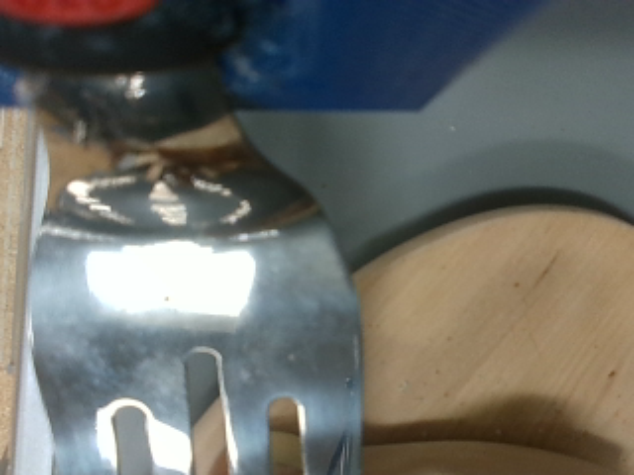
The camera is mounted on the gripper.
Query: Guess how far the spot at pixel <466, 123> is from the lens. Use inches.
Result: Close to 5.7 in.
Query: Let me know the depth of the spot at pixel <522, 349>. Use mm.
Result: Close to 136 mm.
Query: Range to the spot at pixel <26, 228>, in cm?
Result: I'd estimate 13.2 cm.
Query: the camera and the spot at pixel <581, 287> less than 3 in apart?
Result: nope
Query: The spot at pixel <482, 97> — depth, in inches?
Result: Estimated at 5.7 in.
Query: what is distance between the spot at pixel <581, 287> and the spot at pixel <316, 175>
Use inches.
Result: It's about 2.6 in.
